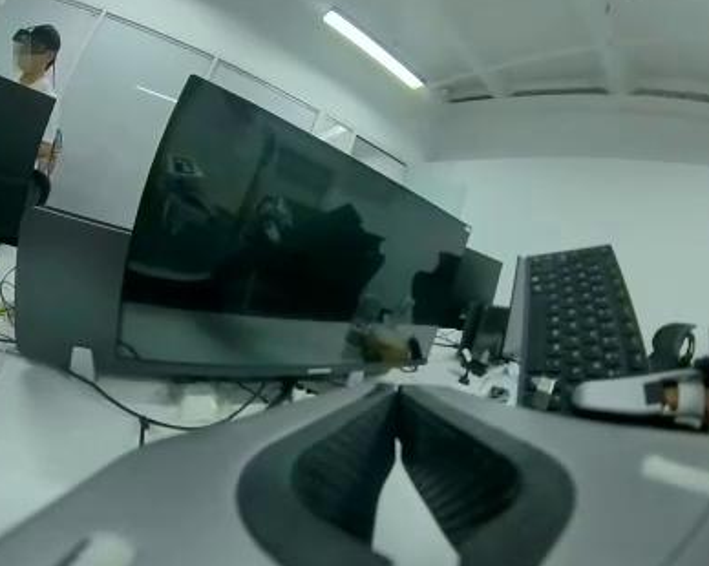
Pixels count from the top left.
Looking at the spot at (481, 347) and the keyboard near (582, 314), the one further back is the spot at (481, 347).
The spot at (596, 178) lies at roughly 6 feet from the camera.
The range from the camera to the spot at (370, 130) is 10 feet.
